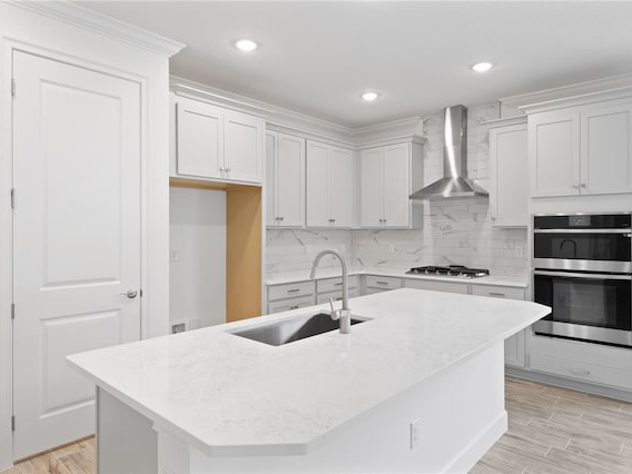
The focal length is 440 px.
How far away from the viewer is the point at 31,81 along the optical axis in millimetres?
2525

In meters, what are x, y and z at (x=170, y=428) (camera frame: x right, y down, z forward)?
(-0.36, 0.48, 1.10)

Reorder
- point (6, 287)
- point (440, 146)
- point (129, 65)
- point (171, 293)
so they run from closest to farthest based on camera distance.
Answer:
point (6, 287)
point (129, 65)
point (171, 293)
point (440, 146)

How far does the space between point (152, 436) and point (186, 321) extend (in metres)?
2.84

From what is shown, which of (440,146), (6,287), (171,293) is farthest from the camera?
(440,146)

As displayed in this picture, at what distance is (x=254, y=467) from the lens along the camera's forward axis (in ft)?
4.17

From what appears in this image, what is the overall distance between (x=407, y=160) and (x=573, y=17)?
237cm

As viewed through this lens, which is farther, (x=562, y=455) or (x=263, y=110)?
(x=263, y=110)

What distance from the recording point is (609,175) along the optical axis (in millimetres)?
3478

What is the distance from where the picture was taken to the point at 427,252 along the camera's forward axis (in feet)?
16.9

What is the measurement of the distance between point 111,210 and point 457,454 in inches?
98.6

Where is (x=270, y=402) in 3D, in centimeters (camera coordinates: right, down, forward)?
(-13, 46, 124)

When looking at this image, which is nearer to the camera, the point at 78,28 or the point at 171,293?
the point at 78,28

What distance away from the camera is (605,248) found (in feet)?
11.4

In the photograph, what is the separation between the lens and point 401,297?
2926 millimetres

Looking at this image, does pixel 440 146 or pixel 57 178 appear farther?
pixel 440 146

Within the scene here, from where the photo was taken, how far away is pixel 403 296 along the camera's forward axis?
9.74ft

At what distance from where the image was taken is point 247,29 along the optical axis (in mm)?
2941

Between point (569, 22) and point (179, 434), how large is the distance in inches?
127

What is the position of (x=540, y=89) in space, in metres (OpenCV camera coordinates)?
(2.10, -1.38, 4.11)

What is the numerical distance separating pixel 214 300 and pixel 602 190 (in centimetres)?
359

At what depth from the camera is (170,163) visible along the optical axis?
344cm

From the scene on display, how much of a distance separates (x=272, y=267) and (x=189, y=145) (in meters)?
1.76
